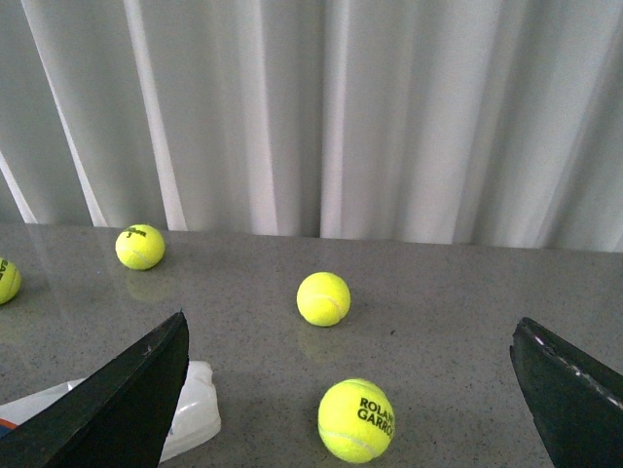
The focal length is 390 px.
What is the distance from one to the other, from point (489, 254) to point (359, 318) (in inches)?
11.20

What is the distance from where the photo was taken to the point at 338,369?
0.438 meters

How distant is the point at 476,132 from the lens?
59.5 cm

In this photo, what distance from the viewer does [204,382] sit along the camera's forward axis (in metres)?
0.354

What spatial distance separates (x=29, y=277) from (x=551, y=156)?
827 millimetres

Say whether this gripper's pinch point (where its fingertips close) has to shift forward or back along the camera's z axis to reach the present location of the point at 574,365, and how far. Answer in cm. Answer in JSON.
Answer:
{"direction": "back", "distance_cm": 2.2}

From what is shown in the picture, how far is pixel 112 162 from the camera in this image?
676mm

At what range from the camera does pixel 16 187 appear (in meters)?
0.696

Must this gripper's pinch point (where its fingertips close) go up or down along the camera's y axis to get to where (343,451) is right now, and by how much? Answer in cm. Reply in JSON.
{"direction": "down", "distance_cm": 15.4}

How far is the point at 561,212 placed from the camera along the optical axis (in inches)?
26.34

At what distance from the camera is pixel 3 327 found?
0.498 meters

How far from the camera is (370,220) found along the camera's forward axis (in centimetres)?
69.6

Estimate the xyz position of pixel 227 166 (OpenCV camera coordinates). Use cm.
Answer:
(-14.8, -12.7, 67.8)

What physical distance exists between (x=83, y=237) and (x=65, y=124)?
20.3cm

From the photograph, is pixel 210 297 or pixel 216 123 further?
pixel 216 123

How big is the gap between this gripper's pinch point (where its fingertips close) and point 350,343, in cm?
39.0

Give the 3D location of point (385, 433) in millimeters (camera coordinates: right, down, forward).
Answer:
(62, 164, 324)

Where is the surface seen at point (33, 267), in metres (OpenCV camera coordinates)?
(-0.448, 0.046, 0.618)

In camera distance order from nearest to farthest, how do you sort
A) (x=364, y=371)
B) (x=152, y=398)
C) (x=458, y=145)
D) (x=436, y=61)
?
(x=152, y=398) → (x=364, y=371) → (x=436, y=61) → (x=458, y=145)

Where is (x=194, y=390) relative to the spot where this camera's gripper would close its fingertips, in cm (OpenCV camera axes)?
(-11.2, 11.2, 24.2)

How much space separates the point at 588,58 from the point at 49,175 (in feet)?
2.901

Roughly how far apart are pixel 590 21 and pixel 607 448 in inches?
24.03

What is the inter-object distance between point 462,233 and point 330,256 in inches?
9.99

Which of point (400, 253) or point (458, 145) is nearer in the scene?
point (458, 145)

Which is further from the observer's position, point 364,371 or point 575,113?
point 575,113

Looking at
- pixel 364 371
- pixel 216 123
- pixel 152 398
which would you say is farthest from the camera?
pixel 216 123

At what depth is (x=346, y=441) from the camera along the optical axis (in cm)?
31.5
